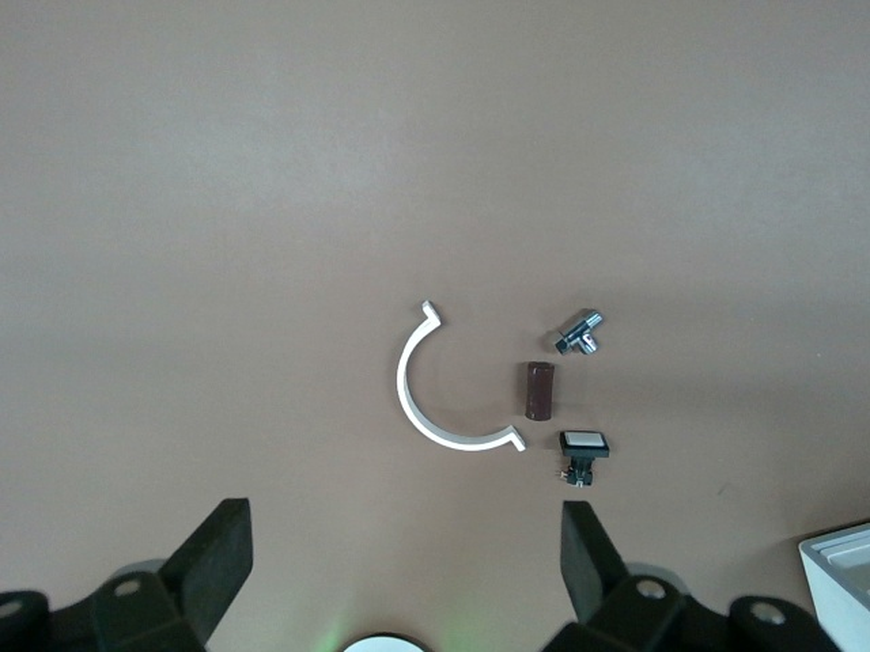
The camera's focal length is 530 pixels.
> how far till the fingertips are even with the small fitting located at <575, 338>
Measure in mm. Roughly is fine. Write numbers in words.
Four hundred eight millimetres.
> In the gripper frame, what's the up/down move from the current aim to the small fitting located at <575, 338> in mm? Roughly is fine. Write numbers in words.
Up by nineteen millimetres.
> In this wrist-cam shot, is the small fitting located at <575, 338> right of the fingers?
Yes.
